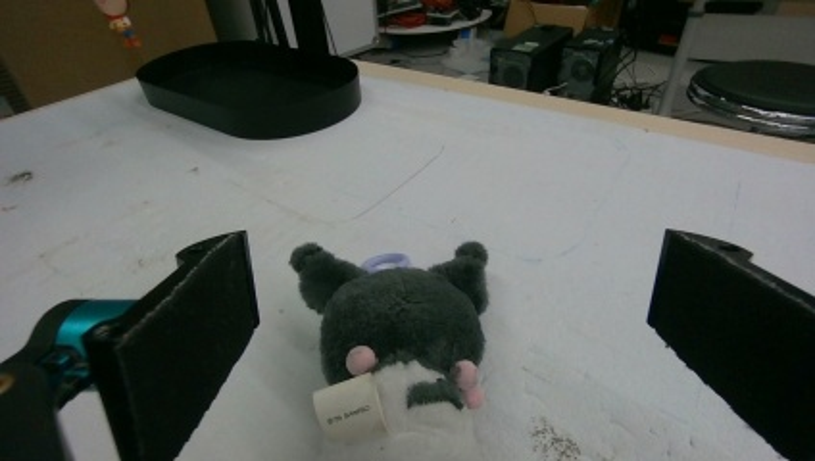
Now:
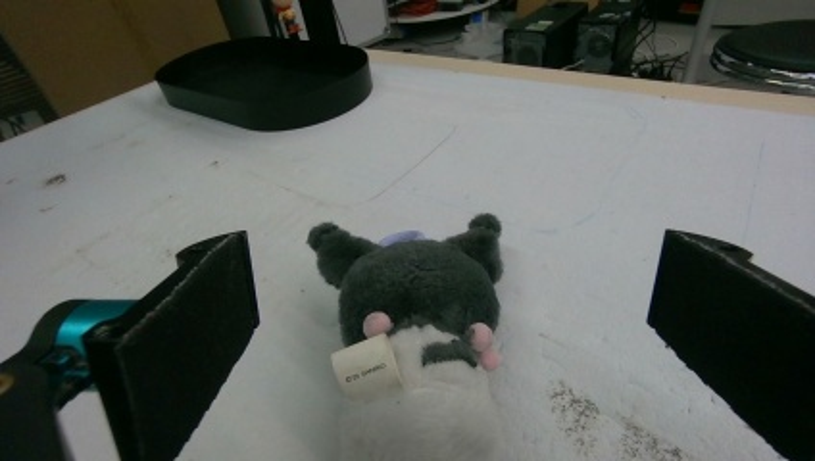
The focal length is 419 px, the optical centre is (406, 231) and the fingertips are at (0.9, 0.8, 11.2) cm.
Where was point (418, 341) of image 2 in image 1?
[403, 380]
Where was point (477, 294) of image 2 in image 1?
[464, 329]
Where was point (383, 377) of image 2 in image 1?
[367, 420]
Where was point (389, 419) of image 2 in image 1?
out of view
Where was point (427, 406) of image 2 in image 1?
[412, 452]
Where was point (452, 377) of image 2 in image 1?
[438, 420]
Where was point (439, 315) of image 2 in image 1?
[425, 351]
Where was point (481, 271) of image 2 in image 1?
[468, 304]
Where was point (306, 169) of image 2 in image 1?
[290, 182]
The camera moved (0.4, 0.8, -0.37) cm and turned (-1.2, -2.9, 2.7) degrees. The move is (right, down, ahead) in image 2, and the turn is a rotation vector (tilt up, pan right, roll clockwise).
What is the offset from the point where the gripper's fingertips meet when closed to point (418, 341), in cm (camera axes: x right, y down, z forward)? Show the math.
In image 1: (403, 380)
Lens distortion: small
Without the rotation = (403, 380) rotated by (1.2, 2.9, -2.7) degrees = (431, 370)
Parallax in y = 370 - 341 = 29 px
Pixels from centre = 370 - 231 = 139 px
Depth = (focal length * move down - pixels from centre * move ahead) / parallax = (419 * 0.8 - 139 * (-0.37)) / 29 = (335.2 - (-51.43)) / 29 = 386.63 / 29 = 13.3 cm
Right of the camera = (x - centre x) * depth / focal length = (418 - 406) * 13.3 / 419 = 0.4 cm
Down from the camera = (y - centre y) * depth / focal length = (341 - 231) * 13.3 / 419 = 3.5 cm
From the fingertips = (right, down, depth) - fingertips = (0.4, 3.5, 13.3) - (0.9, 0.8, 11.2) = (-0.5, 2.7, 2.1) cm
Between the fingers? no
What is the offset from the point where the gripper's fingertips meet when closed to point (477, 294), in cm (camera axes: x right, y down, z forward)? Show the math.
In image 1: (464, 329)
Lens distortion: small
Without the rotation = (464, 329) rotated by (1.2, 2.9, -2.7) degrees = (490, 317)
Parallax in y = 317 - 294 = 23 px
Pixels from centre = 317 - 231 = 86 px
Depth = (focal length * move down - pixels from centre * move ahead) / parallax = (419 * 0.8 - 86 * (-0.37)) / 23 = (335.2 - (-31.82)) / 23 = 367.02 / 23 = 16.0 cm
Right of the camera = (x - centre x) * depth / focal length = (477 - 406) * 16.0 / 419 = 2.7 cm
Down from the camera = (y - centre y) * depth / focal length = (294 - 231) * 16.0 / 419 = 2.4 cm
From the fingertips = (right, down, depth) - fingertips = (2.7, 2.4, 16.0) - (0.9, 0.8, 11.2) = (1.8, 1.6, 4.8) cm
Between the fingers? no
